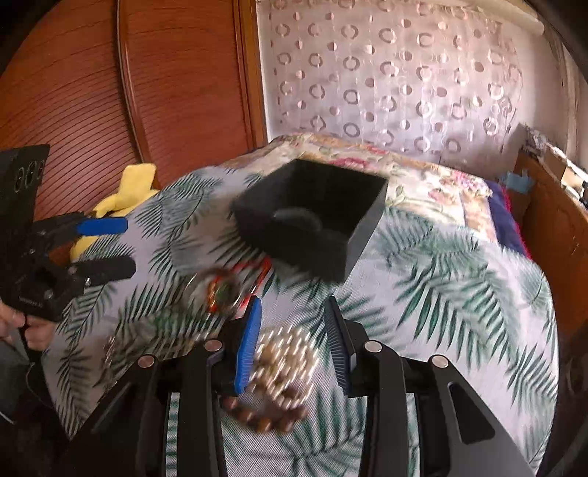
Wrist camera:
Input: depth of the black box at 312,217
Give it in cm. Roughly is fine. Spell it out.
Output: twenty-seven centimetres
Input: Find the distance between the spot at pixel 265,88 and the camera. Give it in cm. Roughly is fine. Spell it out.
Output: one hundred eighty-eight centimetres
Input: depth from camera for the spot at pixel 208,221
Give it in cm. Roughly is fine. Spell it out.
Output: twenty-nine centimetres
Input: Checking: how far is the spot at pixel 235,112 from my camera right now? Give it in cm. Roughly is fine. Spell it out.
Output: one hundred ten centimetres
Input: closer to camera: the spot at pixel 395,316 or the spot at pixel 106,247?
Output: the spot at pixel 395,316
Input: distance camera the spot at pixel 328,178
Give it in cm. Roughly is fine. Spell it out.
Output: twenty-eight centimetres
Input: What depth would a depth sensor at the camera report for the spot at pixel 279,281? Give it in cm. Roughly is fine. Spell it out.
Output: twenty-one centimetres
